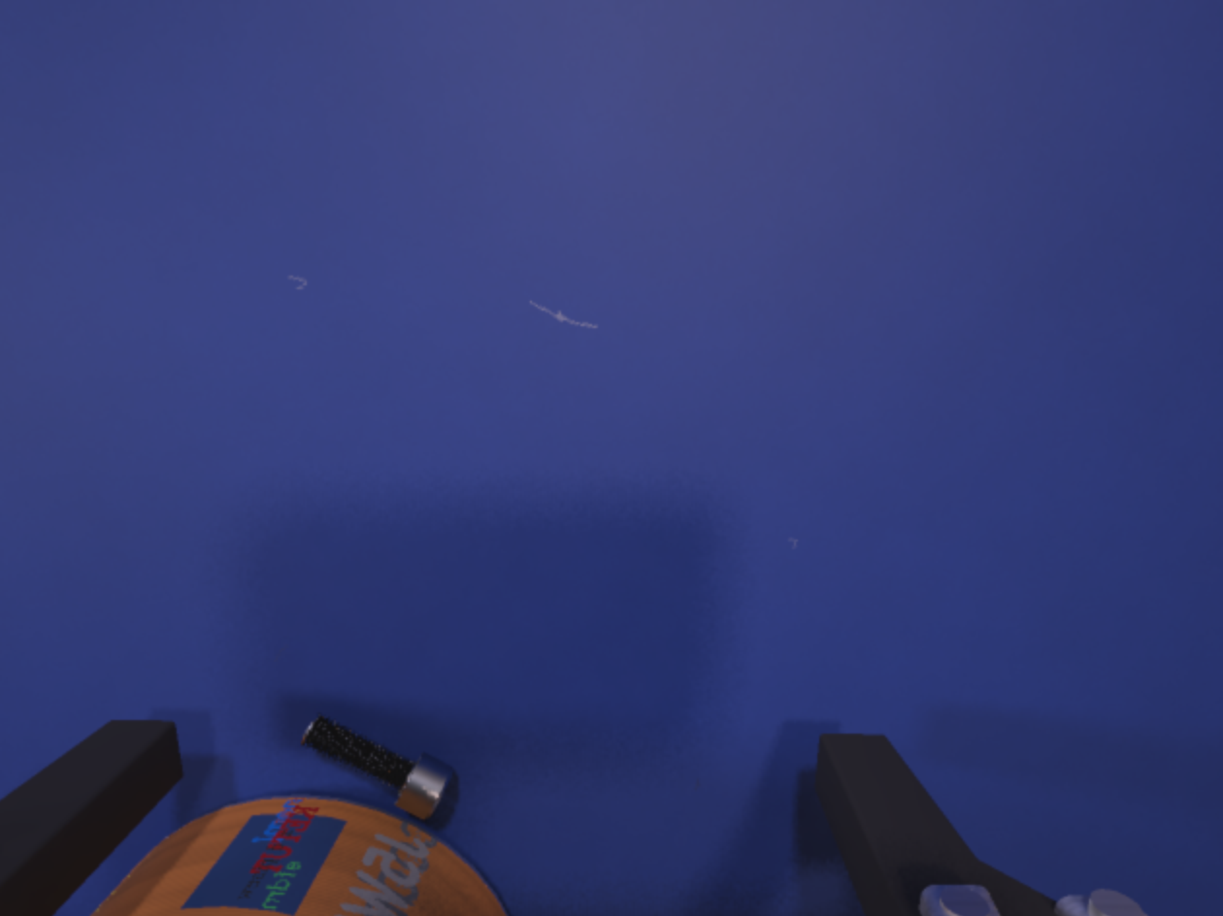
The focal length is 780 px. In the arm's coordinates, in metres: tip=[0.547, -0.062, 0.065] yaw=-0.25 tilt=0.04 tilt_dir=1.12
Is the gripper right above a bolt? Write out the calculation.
Bolt: at (383, 765)
Going straight down, the gripper lands at: (510, 709)
Error right in the picture ≈ -0.020 m
Error up in the picture ≈ -0.007 m
Picture right, in the arm's axes = (cos(yaw), sin(yaw)) = (cos(-0.25), sin(-0.25)) = (0.969, -0.247)
Picture up, in the arm's axes = (-sin(yaw), cos(yaw)) = (0.247, 0.969)
Move = error right * picture right + error up * picture up = -0.020 * (0.969, -0.247) + (-0.007) * (0.247, 0.969) = (-0.021, -0.002) m
Target = tip + move = (0.547, -0.062) + (-0.021, -0.002) = (0.526, -0.064) m
Length of the move = sqrt((-0.021)^2 + (-0.002)^2) = 0.021 m
Lined up (within 0.02 m)? 0.021 >= 0.02, so no
